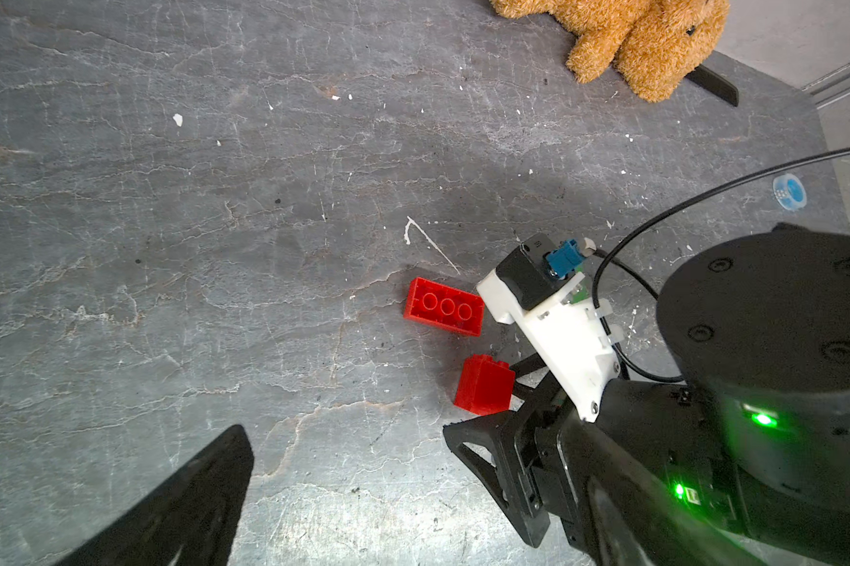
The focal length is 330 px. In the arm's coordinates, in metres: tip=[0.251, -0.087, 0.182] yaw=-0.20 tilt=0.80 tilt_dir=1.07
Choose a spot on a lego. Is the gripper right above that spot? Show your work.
Lego: pixel (442, 306)
Where the gripper would land: (346, 396)
Offset right in the image ~ 0.075 m
Offset up in the image ~ 0.066 m
Image right, in the arm's axes = (cos(yaw), sin(yaw)) = (cos(-0.20), sin(-0.20)) = (0.980, -0.199)
Image up, in the arm's axes = (-sin(yaw), cos(yaw)) = (0.199, 0.980)
Move = offset right * image right + offset up * image up = 0.075 * (0.980, -0.199) + 0.066 * (0.199, 0.980) = (0.087, 0.050) m
Goal = tip + move = (0.251, -0.087) + (0.087, 0.050) = (0.338, -0.037) m
Distance to move = sqrt(0.087**2 + 0.050**2) = 0.100 m
Lined up (within 0.02 m)? 0.100 >= 0.02, so no
